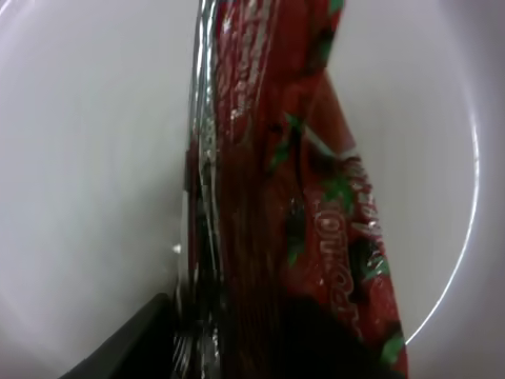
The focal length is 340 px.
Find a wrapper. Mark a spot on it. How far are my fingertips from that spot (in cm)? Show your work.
Where the fingertips would meet: at (233, 313), depth ~ 9.5 cm
Wrapper: at (284, 246), depth ~ 8.8 cm
Forward = object depth - fingertip depth = 8.8 - 9.5 = -0.7 cm
Right of the fingertips ~ 1.3 cm
Down from the fingertips ~ -2.0 cm
Total distance = sqrt(forward**2 + right**2 + down**2) = sqrt((-0.7)**2 + 1.3**2 + (-2.0)**2) = 2.5 cm
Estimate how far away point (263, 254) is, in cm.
8.6
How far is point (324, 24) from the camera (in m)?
0.089
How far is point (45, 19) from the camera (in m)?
0.102
